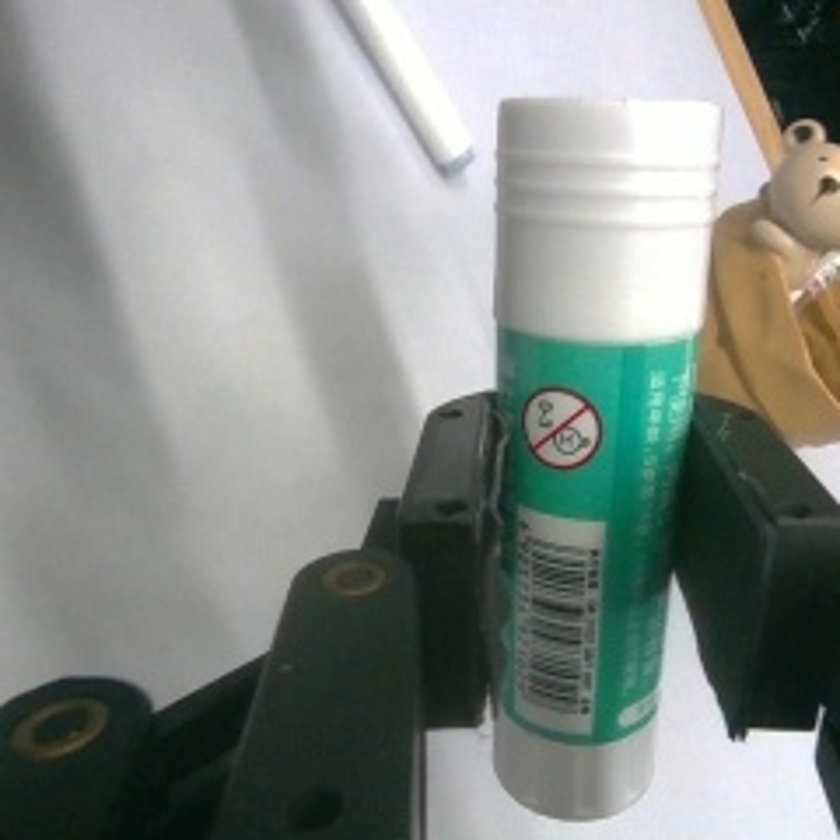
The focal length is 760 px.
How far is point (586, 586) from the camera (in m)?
0.09
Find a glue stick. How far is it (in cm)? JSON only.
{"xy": [603, 159], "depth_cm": 7.8}
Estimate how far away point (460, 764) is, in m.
0.18
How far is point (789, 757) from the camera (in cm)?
26.8
